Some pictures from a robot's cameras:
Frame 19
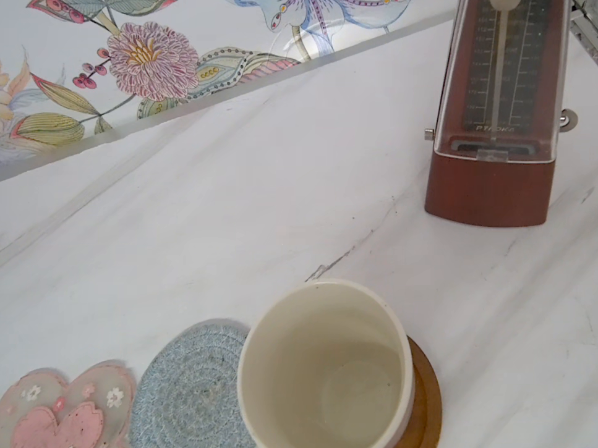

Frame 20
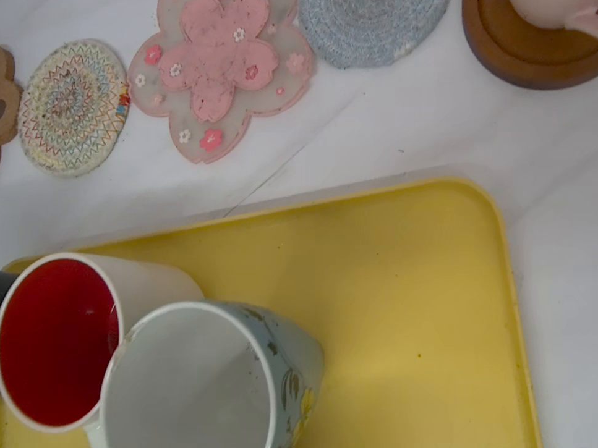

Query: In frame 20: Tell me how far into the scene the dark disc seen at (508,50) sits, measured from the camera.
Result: 0.240 metres
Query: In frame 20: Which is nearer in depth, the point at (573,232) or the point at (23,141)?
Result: The point at (573,232)
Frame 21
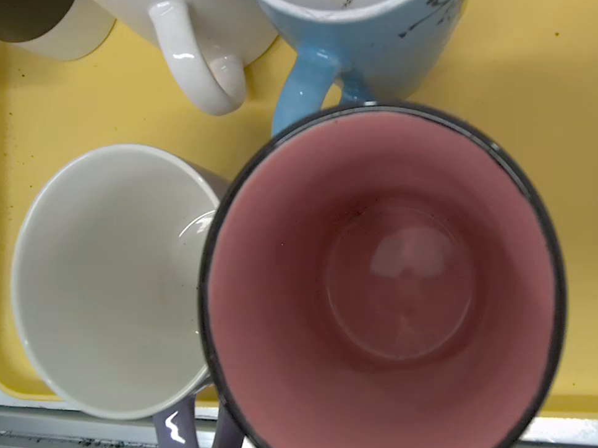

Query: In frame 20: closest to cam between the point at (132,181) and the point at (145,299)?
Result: The point at (145,299)
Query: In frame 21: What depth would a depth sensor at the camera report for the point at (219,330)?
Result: 0.104 metres
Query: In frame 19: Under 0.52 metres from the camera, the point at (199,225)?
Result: Yes
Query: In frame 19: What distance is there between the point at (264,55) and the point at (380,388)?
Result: 0.367 metres
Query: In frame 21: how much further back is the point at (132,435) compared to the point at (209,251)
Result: 0.147 metres
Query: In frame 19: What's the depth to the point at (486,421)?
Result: 0.246 metres
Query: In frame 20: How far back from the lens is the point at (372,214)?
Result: 0.262 metres
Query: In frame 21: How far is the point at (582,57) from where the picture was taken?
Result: 0.186 metres
